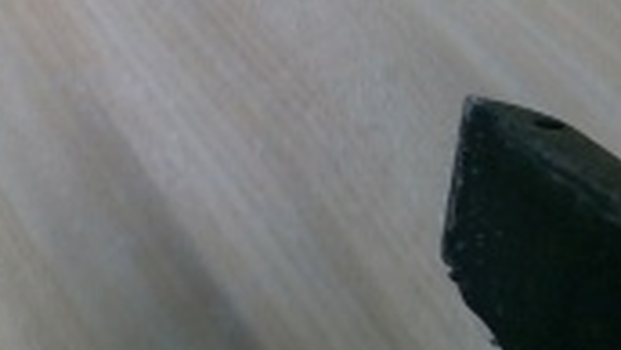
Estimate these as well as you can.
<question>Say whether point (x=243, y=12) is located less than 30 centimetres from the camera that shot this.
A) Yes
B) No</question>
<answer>A) Yes</answer>
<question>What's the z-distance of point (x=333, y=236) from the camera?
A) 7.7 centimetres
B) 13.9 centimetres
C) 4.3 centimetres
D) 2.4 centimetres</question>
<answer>B) 13.9 centimetres</answer>
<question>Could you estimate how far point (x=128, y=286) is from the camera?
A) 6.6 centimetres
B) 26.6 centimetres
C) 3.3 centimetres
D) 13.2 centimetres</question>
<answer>D) 13.2 centimetres</answer>
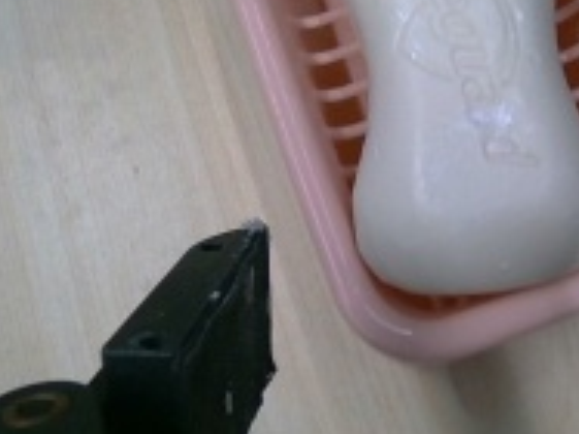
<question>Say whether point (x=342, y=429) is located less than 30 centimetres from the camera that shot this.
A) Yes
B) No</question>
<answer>A) Yes</answer>
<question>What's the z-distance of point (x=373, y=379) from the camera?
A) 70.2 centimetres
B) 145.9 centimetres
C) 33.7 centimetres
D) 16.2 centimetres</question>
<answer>D) 16.2 centimetres</answer>
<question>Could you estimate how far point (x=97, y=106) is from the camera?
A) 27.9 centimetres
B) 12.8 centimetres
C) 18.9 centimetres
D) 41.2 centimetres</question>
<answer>C) 18.9 centimetres</answer>
